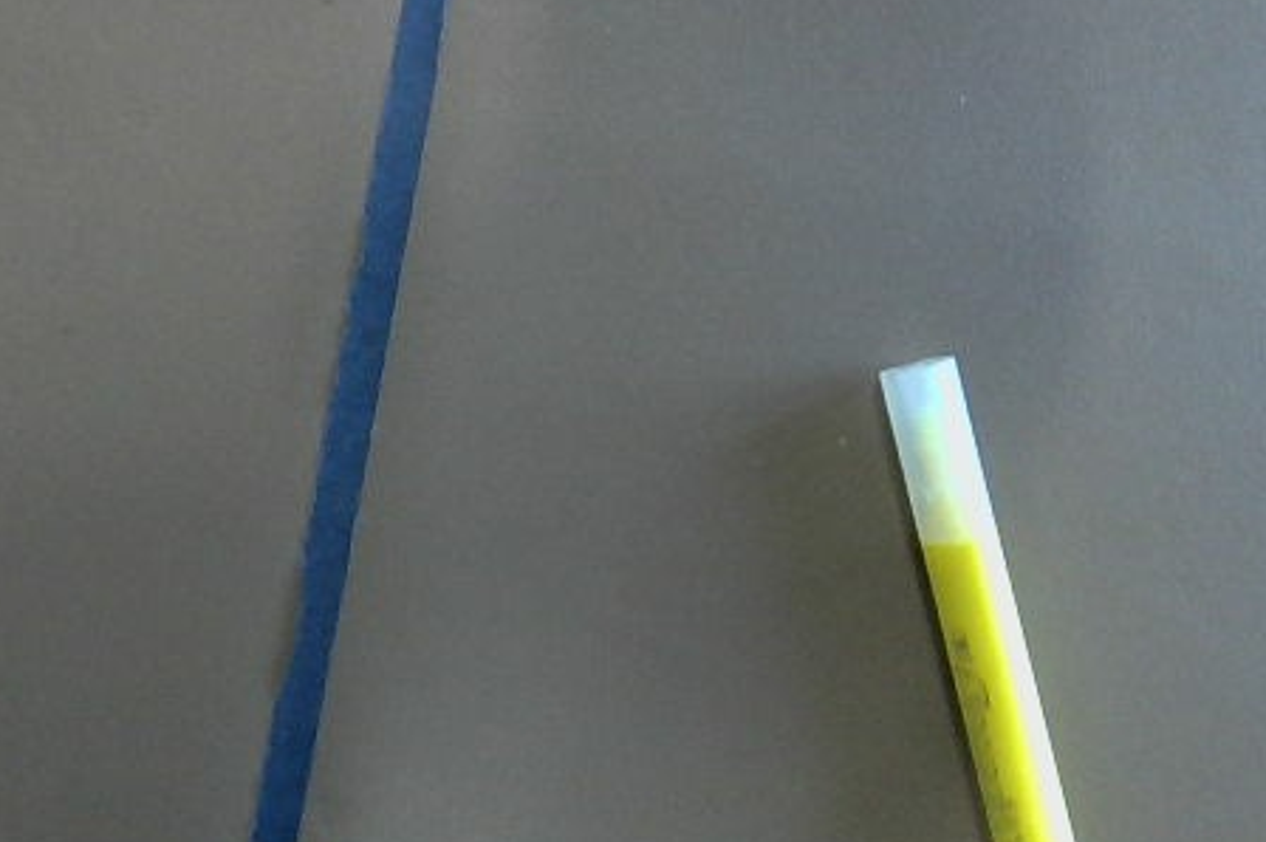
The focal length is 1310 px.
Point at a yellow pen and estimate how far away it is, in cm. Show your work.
Position in the image: (925, 399)
Edges: (954, 680), (1028, 661)
Size in the image = sqrt((1028 - 954)**2 + (680 - 661)**2) = 76 px
Physical size ~ 1.5 cm
Distance = focal length * physical size / size in the image = 1310 * 1.5 / 76 = 25.9 cm
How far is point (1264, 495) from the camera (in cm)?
27.3
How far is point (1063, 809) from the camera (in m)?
0.26
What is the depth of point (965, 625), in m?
0.27
